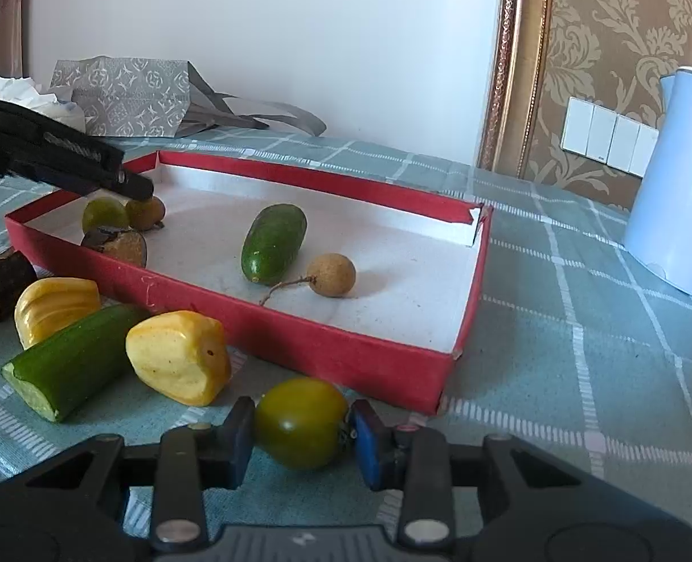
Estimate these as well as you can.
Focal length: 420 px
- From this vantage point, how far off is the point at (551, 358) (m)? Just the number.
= 0.226
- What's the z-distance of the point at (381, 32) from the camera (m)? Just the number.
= 0.686
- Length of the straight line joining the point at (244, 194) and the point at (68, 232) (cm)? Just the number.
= 15.8
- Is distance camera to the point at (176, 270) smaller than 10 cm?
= No
